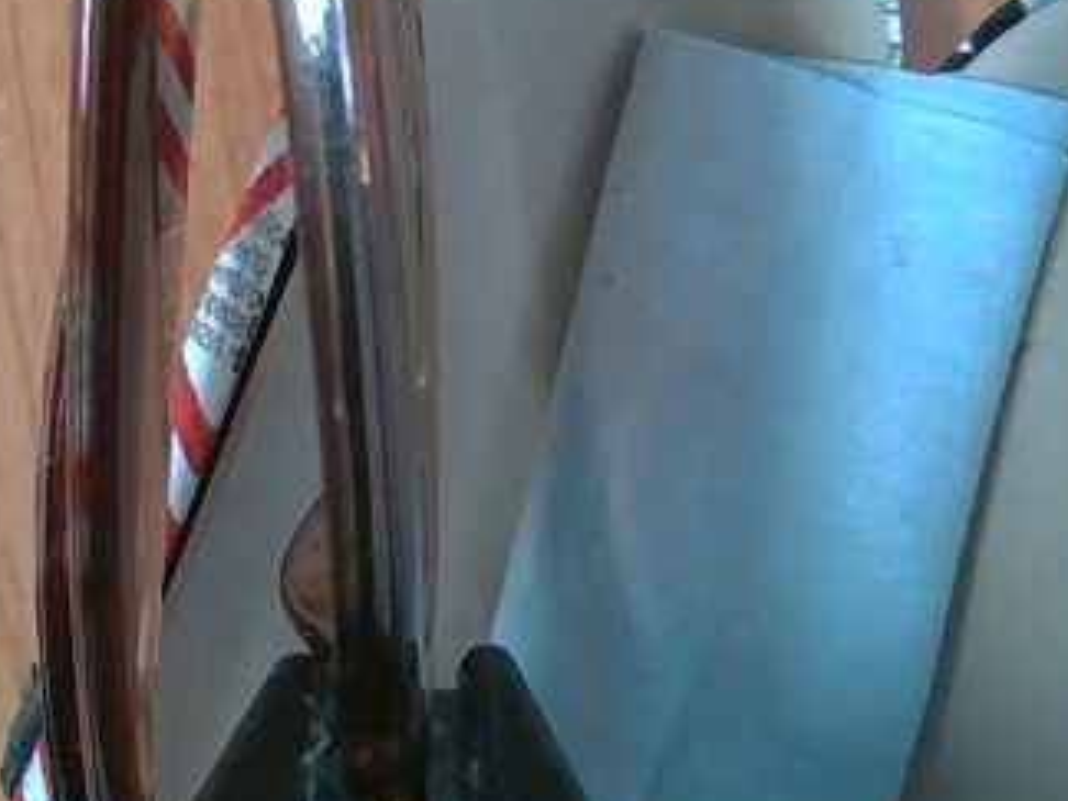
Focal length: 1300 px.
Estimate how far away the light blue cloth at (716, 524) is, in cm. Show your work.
True span ≈ 3.3 cm
Edges: (536, 476), (950, 587)
Span in the image = √((950 - 536)² + (587 - 476)²) = 429 px
Depth = focal length × true span / span in the image = 1300 × 3.3 / 429 = 10.0 cm
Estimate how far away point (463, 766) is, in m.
0.074
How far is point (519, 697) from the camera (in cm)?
8.1
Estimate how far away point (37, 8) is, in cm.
13.8
